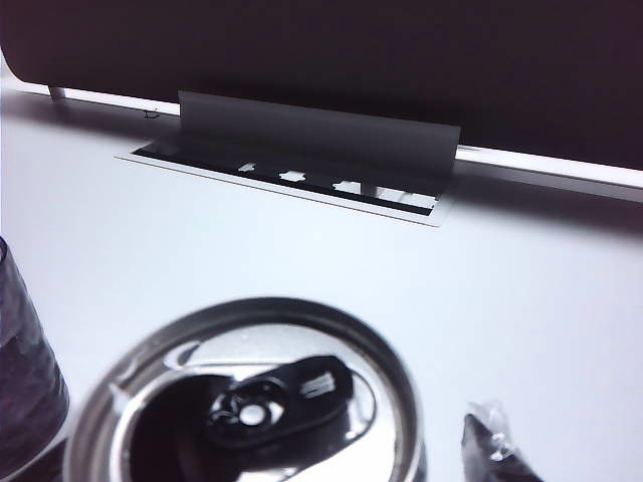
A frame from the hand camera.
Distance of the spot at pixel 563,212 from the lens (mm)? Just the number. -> 414
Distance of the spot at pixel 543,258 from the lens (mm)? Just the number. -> 353
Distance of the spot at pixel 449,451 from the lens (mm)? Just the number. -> 219
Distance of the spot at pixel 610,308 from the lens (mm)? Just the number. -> 303
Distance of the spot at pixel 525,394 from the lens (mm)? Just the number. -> 246
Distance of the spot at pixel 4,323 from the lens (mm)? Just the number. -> 193
